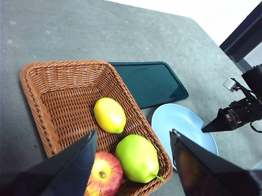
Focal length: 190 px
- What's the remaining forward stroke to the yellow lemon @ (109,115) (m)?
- 0.201 m
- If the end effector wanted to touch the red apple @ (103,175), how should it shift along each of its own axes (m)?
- left 0.044 m, down 0.125 m and forward 0.096 m
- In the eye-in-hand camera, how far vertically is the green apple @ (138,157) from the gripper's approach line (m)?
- down 0.126 m
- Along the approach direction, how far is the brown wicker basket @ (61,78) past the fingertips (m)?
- 0.267 m
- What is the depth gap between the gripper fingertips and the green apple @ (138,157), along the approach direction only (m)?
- 0.135 m
